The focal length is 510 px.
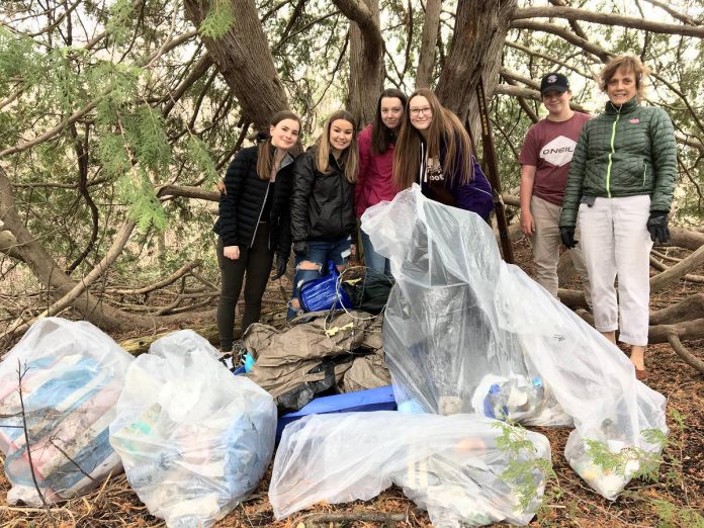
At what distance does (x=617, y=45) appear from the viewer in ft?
17.4

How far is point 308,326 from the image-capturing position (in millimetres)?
2660

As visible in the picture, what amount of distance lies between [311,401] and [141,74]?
150 centimetres

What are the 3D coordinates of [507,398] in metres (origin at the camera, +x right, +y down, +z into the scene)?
(0.65, 0.56, 2.15)

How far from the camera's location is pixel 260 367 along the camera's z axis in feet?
8.11

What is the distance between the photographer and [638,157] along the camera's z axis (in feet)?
8.21

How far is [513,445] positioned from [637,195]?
4.98 ft

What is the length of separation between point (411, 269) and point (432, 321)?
0.26m

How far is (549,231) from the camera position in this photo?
3043 mm

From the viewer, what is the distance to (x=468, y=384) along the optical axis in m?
2.20

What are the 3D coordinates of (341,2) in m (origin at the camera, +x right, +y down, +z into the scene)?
(-0.07, -1.60, 3.13)

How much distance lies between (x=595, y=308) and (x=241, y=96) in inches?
97.0

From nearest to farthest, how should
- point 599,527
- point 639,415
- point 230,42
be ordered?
point 599,527
point 639,415
point 230,42

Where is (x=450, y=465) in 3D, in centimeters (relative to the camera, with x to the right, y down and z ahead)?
(35, 71, 179)

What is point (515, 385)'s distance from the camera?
7.09 feet

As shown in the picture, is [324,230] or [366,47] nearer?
[324,230]

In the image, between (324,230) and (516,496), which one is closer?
(516,496)

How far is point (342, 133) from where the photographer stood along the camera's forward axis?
2934 mm

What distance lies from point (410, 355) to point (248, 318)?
1.29 metres

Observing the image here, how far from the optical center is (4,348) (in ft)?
11.8

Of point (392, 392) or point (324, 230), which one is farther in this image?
point (324, 230)

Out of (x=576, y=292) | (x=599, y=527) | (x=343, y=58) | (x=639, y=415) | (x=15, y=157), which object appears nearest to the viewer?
(x=599, y=527)

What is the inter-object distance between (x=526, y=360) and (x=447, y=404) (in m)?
0.39
